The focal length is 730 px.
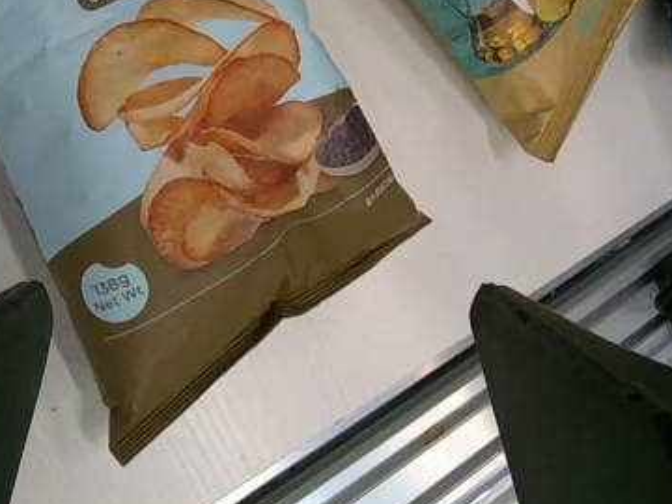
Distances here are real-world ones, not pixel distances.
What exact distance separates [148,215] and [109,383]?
0.245ft

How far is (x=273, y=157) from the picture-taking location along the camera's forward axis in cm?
30.0

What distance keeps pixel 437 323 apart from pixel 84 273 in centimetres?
21.6

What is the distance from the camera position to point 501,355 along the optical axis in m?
0.138

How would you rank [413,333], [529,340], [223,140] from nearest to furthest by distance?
1. [529,340]
2. [223,140]
3. [413,333]

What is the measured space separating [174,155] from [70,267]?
0.060 metres

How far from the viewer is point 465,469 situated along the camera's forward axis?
43.3 cm

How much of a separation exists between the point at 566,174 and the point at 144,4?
0.305 metres

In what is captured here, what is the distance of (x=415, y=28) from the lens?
416 mm

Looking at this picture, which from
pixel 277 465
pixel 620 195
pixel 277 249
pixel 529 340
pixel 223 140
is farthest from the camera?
pixel 620 195

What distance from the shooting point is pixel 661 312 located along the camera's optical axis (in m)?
0.510

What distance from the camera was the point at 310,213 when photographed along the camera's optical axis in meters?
0.316

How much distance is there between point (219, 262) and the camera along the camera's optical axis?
294 mm

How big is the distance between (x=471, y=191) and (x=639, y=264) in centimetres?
14.6

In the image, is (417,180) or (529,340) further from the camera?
(417,180)

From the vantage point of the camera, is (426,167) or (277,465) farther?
(426,167)

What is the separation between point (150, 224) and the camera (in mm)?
275

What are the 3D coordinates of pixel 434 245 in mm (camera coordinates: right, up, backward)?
(55, 4, -422)

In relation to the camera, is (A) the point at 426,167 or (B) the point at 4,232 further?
(A) the point at 426,167

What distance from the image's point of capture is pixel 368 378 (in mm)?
402

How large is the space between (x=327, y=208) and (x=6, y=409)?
212 millimetres

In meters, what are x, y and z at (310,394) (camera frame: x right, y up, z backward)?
(-0.014, -0.074, -0.385)

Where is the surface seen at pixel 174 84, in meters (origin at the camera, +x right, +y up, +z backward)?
(-0.061, 0.063, -0.269)
